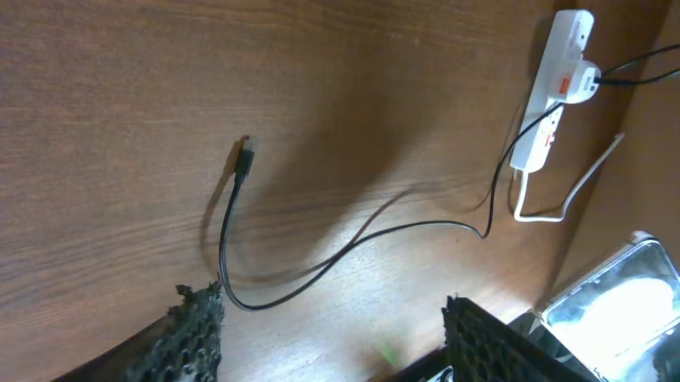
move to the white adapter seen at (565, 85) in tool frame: Right: 27 centimeters, then up: 1 centimeter, then forward: 35 centimeters
